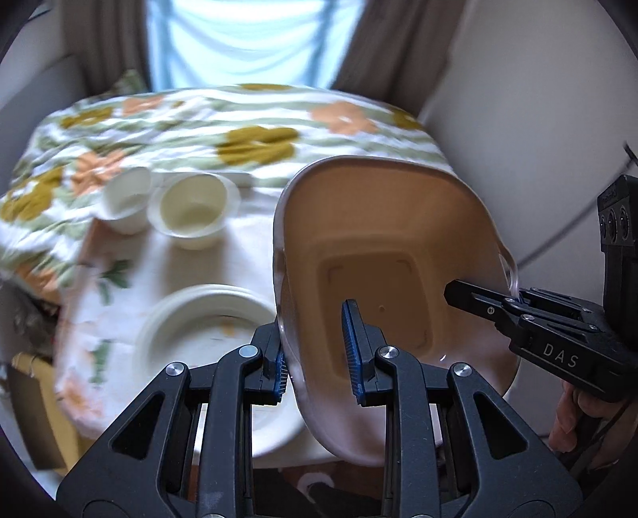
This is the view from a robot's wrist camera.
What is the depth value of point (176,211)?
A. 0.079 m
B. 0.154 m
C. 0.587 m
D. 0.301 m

D. 0.301 m

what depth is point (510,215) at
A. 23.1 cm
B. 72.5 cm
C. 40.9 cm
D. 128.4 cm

B. 72.5 cm

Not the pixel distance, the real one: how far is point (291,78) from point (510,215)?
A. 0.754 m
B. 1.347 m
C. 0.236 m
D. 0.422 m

B. 1.347 m

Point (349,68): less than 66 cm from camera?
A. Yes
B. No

B. No

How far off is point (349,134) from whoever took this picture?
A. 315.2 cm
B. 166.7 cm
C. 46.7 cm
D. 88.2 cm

D. 88.2 cm

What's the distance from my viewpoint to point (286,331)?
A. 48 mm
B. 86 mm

B. 86 mm

